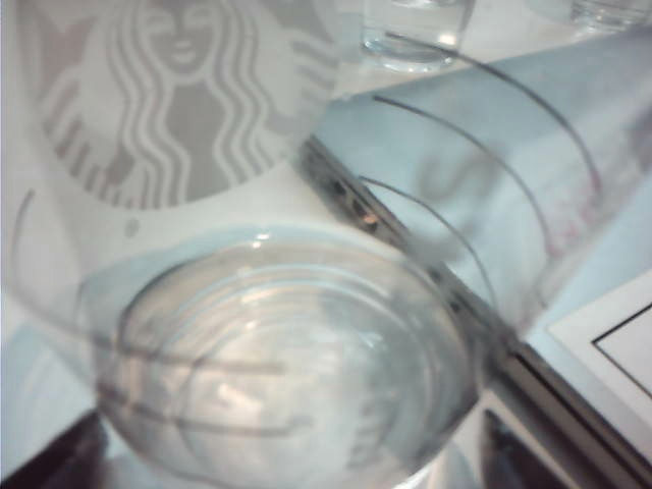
What distance separates point 12,176 from the camera? -> 18.3 cm.
Judging by depth only, is point 580,93 nearer to the viewer than point 595,324? True or false? -> False.
Next: point 504,369 or point 582,120, which is closer to the camera? -> Point 504,369.
How far away from the viewer does point 84,345 sit? -> 12.9 cm.
What depth does the camera see point 584,325 at? -> 12.1 cm.
